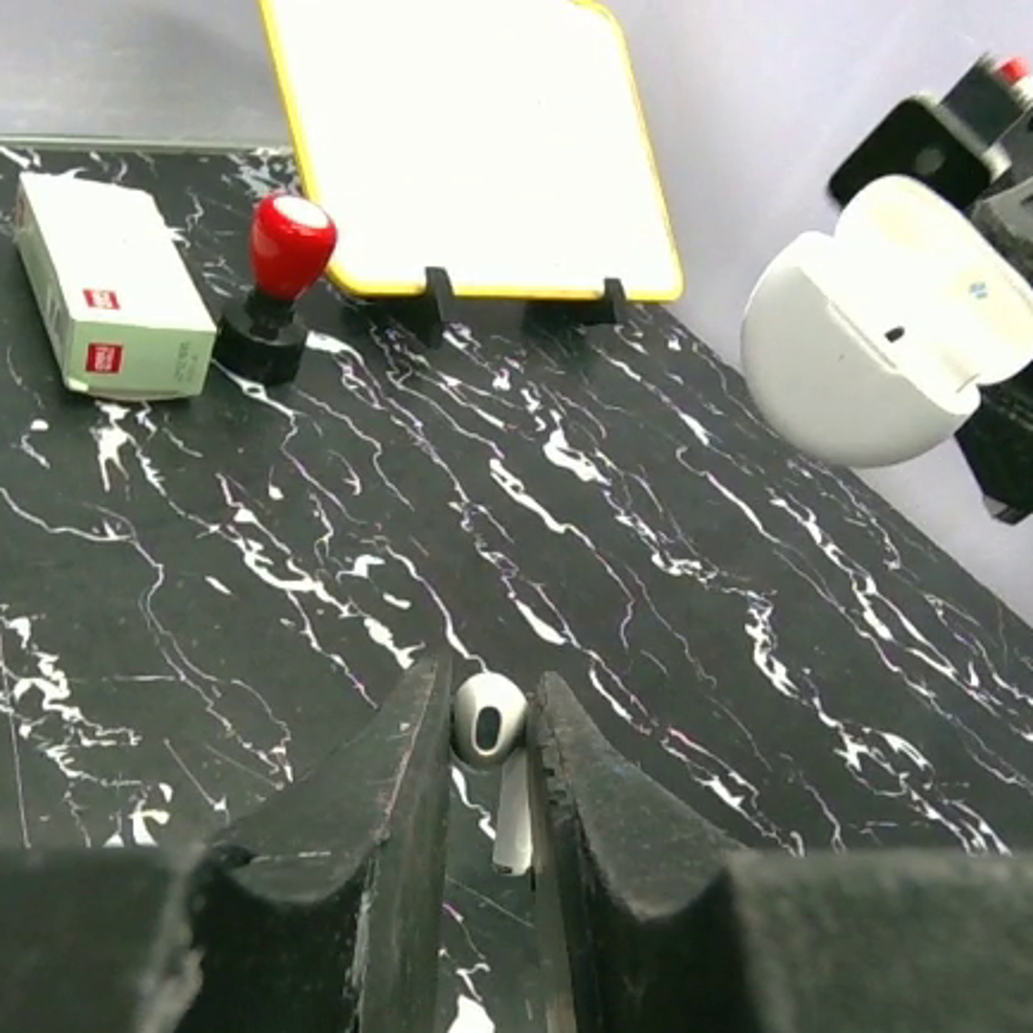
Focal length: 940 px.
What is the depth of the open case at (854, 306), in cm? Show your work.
Actual span ≈ 4.8 cm
Edges: (791, 241), (965, 421)
Apparent span = sqrt((965 - 791)^2 + (421 - 241)^2) = 250 px
Distance = focal length * actual span / apparent span = 940 * 4.8 / 250 = 18.0 cm
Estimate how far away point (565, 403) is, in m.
0.53
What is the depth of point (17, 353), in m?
0.37
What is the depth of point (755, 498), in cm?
55.1
